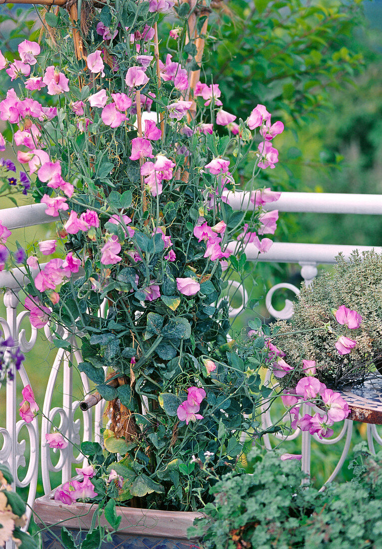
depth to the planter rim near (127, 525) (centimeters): 135
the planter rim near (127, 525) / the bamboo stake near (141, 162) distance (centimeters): 58
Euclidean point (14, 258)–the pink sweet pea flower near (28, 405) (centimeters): 25
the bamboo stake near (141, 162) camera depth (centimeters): 131
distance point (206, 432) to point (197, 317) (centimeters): 19
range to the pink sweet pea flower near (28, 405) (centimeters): 137
